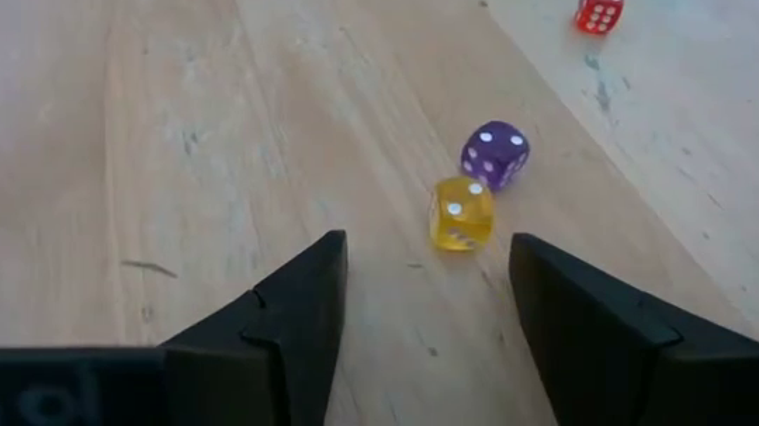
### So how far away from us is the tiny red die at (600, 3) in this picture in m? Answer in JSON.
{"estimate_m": 0.163}

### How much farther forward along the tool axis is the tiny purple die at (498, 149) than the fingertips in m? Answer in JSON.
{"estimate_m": 0.016}

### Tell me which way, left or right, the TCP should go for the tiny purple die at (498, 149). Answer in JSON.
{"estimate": "right"}

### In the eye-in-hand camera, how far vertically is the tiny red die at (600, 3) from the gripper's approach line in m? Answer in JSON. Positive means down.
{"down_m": -0.057}

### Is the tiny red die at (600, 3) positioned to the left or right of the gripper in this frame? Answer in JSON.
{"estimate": "right"}

